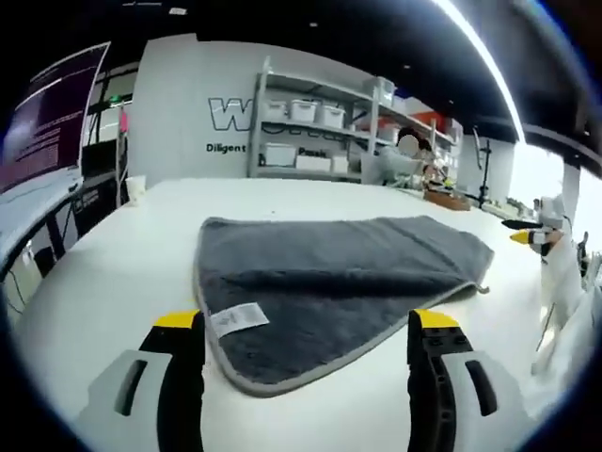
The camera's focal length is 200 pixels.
distance from camera to point [323, 59] in m? Digits only.
Answer: 2.35
Give an estimate of the distance between the back wall at pixel [179, 104] and the single white label at pixel [236, 320]. In m, please. Digits only.
Answer: 2.78
So how far away from us is the back wall at pixel [179, 104] in this picture in m? Digits only.
Answer: 1.82
Distance of point [338, 158] from the lens in m? Digits only.
Answer: 2.62
does the camera sit more than 0.4 m from the single white label at pixel [236, 320]
Answer: No.
How far into the scene is point [377, 161], counting from the camera in m? Digits only.
Answer: 1.60
Depth reading at point [166, 186] in m? Digits only.
Answer: 0.72
Is the camera more than 0.32 m away from point [261, 211]?
Answer: Yes.
